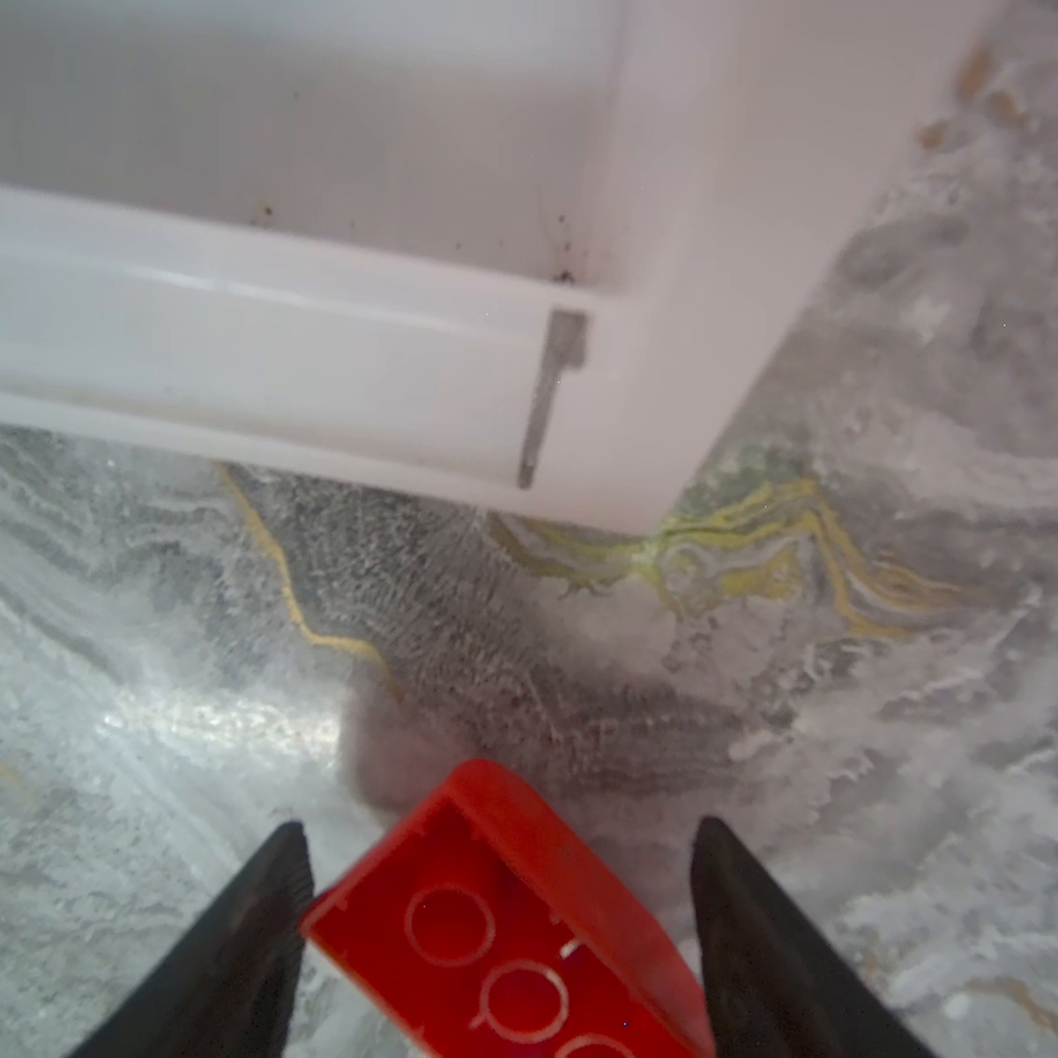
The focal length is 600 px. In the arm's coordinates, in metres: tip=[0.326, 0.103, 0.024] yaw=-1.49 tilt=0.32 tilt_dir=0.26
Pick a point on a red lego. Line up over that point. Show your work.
Red lego: pixel (488, 931)
Going straight down, the gripper lands at: (489, 856)
Gap right in the image ≈ 0.001 m
Gap up in the image ≈ -0.006 m
Image right, in the arm's axes = (cos(yaw), sin(yaw)) = (cos(-1.49), sin(-1.49)) = (0.081, -0.997)
Image up, in the arm's axes = (-sin(yaw), cos(yaw)) = (0.997, 0.081)
Move = gap right × image right + gap up × image up = 0.001 × (0.081, -0.997) + (-0.006) × (0.997, 0.081) = (-0.006, -0.001) m
Goal = tip + move = (0.326, 0.103) + (-0.006, -0.001) = (0.320, 0.102) m
Length of the move = √((-0.006)² + (-0.001)²) = 0.006 m
Lined up to begin with (within 0.02 m)? 0.006 < 0.02, so yes
